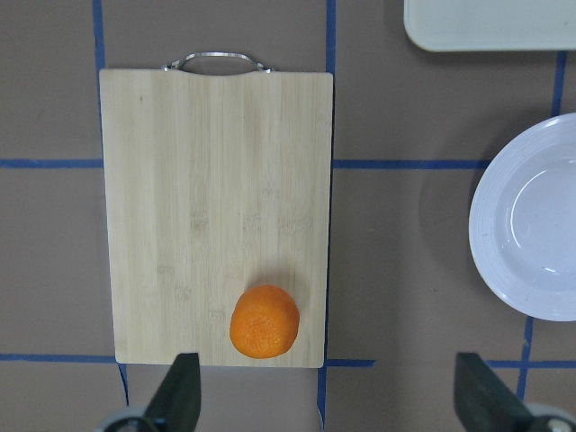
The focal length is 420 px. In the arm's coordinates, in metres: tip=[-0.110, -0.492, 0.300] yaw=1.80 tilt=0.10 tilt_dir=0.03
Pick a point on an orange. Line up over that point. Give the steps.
Orange: at (265, 320)
Going straight down, the gripper lands at: (307, 212)
Gap right in the picture ≈ -0.043 m
Gap up in the picture ≈ -0.096 m
Picture right, in the arm's axes = (cos(yaw), sin(yaw)) = (cos(1.80), sin(1.80)) = (-0.227, 0.974)
Picture up, in the arm's axes = (-sin(yaw), cos(yaw)) = (-0.974, -0.227)
Move = gap right · picture right + gap up · picture up = -0.043 · (-0.227, 0.974) + (-0.096) · (-0.974, -0.227) = (0.103, -0.020) m
New position = tip + move = (-0.110, -0.492) + (0.103, -0.020) = (-0.007, -0.512) m
Distance to move = √(0.103² + (-0.020)²) = 0.105 m
Lined up before the move (within 0.02 m)? 0.105 ≥ 0.02, so no
